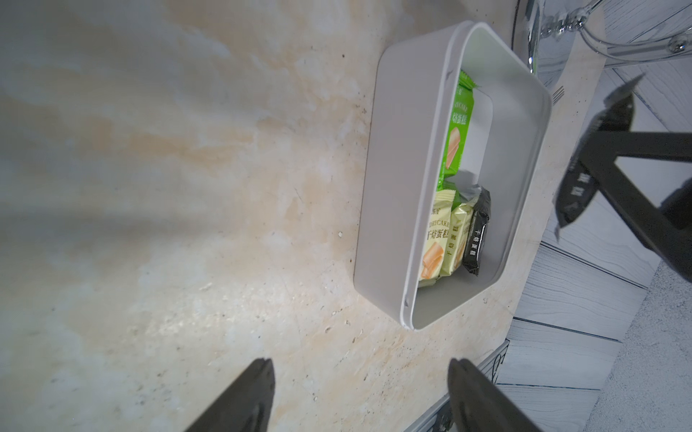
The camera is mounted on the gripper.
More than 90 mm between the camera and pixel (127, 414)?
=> yep
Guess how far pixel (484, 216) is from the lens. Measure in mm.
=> Depth: 247 mm.
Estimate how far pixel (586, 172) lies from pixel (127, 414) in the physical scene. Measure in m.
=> Around 0.265 m, point to point.
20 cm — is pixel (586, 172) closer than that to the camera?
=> yep
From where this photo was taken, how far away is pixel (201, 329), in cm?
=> That's 13.3 cm.
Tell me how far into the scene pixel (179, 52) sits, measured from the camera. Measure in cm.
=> Looks like 9.7 cm.
